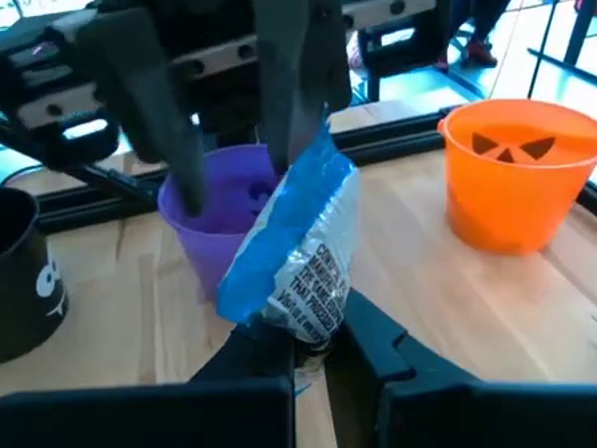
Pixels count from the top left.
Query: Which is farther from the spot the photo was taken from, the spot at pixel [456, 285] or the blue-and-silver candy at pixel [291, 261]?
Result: Farther: the spot at pixel [456, 285]
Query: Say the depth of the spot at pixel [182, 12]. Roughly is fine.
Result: It's about 16 cm away.
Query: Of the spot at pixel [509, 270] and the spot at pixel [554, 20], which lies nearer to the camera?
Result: The spot at pixel [509, 270] is closer to the camera.
